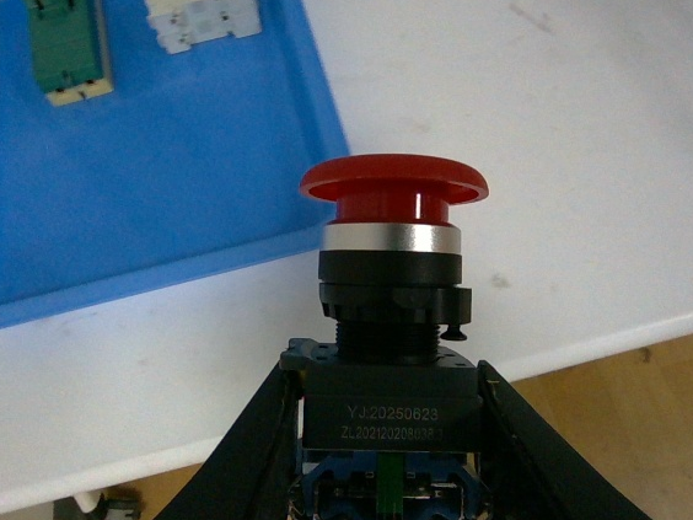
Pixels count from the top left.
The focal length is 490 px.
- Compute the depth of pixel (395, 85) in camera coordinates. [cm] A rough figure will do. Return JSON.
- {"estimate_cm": 35}
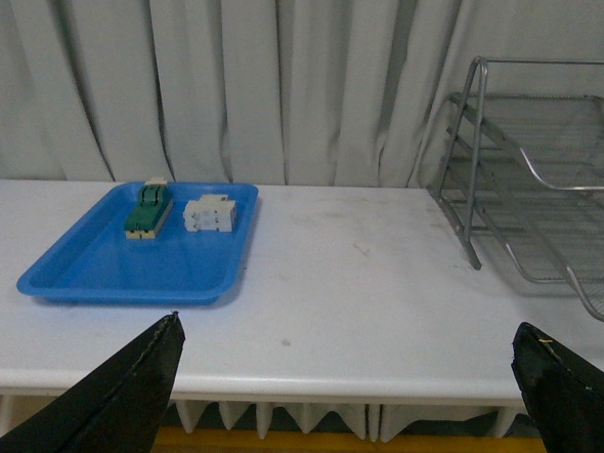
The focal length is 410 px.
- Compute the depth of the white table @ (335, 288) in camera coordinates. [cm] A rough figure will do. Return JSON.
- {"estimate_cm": 53}
